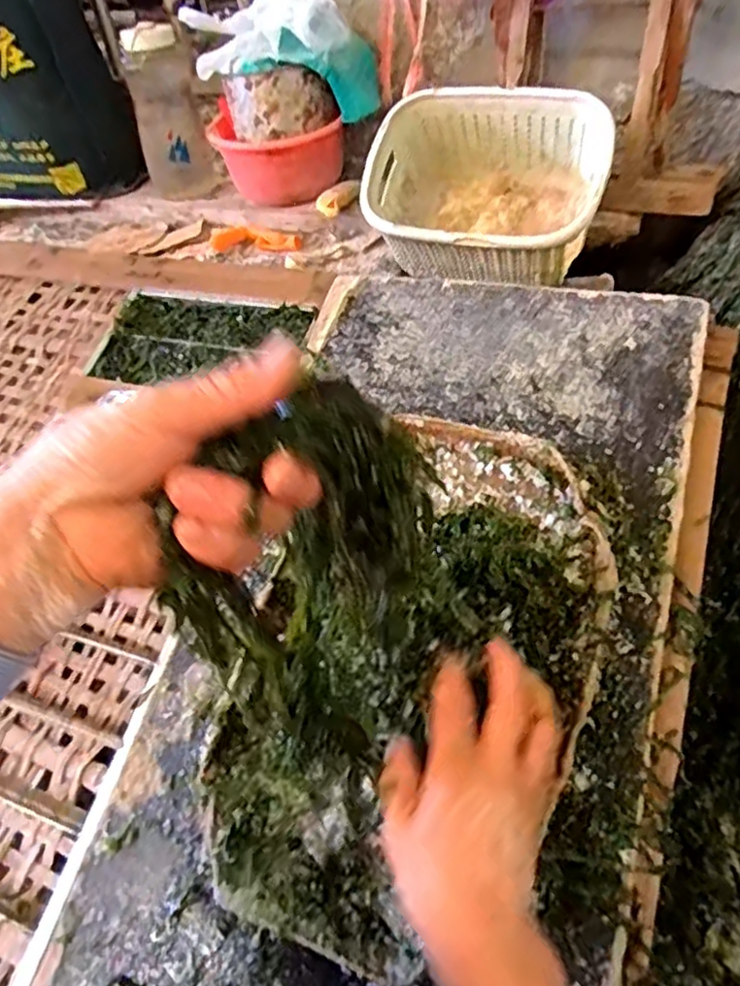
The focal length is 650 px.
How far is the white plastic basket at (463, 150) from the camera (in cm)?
70.3
